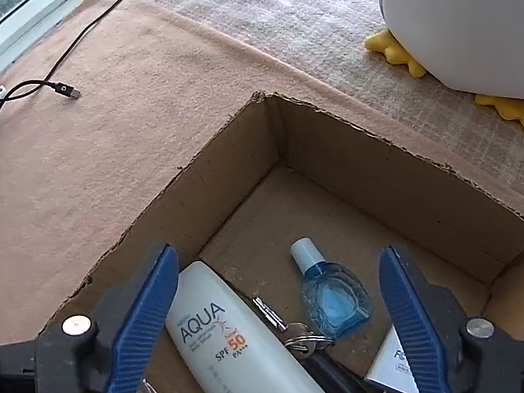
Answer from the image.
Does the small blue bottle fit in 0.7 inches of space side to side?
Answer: no
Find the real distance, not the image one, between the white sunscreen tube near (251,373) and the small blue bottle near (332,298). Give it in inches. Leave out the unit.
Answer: 2.1
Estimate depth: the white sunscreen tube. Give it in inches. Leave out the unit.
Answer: 6.0
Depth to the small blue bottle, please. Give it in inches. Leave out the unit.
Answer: 6.9
